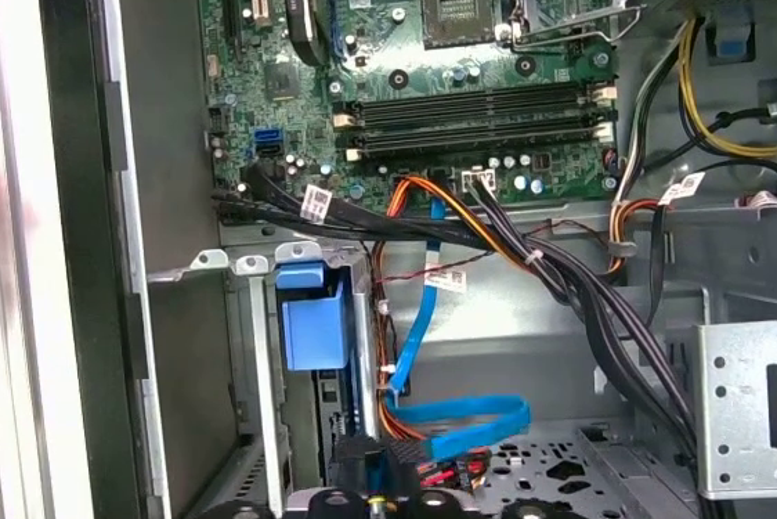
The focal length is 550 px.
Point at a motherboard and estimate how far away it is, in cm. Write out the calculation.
Position in the image: (368, 58)
Endpoints: (206, 62), (614, 62)
Size in the image = 614 - 206 = 408 px
Physical size: about 24.7 cm
Distance = focal length * physical size / size in the image = 550 * 24.7 / 408 = 33.3 cm
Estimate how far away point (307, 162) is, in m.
0.343
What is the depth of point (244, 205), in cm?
30.3
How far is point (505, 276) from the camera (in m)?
0.351
